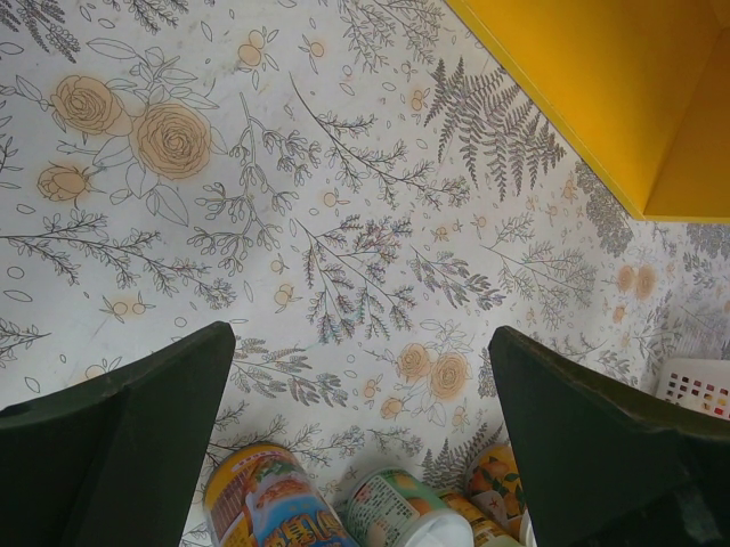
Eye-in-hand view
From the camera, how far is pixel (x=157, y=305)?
242 millimeters
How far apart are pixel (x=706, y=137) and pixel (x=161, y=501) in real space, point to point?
537 millimeters
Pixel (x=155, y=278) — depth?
239 millimeters
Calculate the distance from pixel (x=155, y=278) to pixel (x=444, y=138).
216 millimeters
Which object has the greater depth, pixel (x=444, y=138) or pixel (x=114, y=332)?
pixel (x=444, y=138)
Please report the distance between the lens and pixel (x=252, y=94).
250 millimeters
